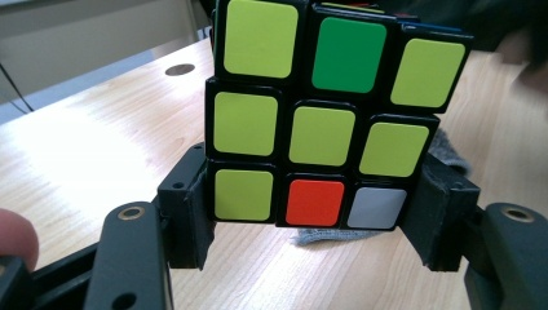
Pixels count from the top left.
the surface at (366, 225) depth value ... 91 millimeters
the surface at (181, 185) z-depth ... 77 millimeters
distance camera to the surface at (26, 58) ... 1167 millimeters
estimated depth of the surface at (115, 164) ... 281 millimeters
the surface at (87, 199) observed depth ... 245 millimeters
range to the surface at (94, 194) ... 249 millimeters
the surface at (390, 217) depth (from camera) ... 90 millimeters
